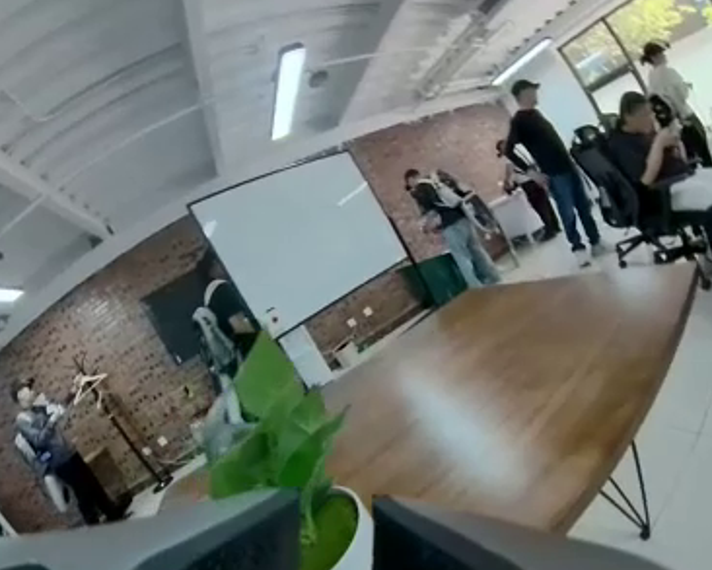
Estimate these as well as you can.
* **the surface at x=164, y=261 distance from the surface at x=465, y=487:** 3.6 metres
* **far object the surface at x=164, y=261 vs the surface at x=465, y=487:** The surface at x=164, y=261
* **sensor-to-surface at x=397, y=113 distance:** 4.4 metres
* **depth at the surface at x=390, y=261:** 2.1 metres
